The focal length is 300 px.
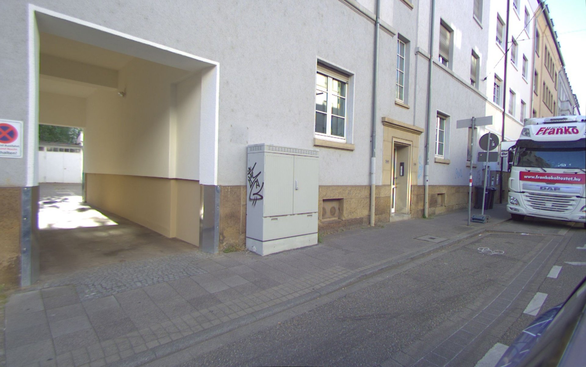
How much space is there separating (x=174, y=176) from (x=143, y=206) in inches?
76.2

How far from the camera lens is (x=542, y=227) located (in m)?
9.61

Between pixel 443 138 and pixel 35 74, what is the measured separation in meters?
13.1

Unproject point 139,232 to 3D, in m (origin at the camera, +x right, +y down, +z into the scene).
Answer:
(-3.28, 1.10, 6.63)

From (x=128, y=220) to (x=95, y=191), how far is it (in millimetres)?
4589

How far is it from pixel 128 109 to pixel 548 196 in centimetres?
1338

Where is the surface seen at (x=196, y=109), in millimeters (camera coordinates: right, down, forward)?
(-1697, -1235, 5563)

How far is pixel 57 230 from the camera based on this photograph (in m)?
6.55

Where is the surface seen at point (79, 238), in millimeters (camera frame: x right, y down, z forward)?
(-4070, 1092, 5881)

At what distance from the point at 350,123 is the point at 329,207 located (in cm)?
218

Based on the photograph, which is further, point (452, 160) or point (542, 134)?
point (452, 160)

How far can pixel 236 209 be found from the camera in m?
5.36

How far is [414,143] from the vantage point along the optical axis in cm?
1005

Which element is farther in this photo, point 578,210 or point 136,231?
point 578,210

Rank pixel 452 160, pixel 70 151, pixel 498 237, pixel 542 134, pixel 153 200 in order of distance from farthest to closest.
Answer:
pixel 70 151, pixel 452 160, pixel 542 134, pixel 498 237, pixel 153 200

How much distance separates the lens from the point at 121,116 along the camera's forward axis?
28.7 feet

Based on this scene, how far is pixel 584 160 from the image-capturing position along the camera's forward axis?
953 centimetres

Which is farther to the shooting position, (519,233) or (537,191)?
(537,191)

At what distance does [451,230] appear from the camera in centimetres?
805

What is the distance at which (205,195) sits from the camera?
17.1 feet

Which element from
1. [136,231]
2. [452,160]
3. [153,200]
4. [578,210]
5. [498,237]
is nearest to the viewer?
[136,231]

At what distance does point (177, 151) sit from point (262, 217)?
2.41 m

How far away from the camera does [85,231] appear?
21.3 feet
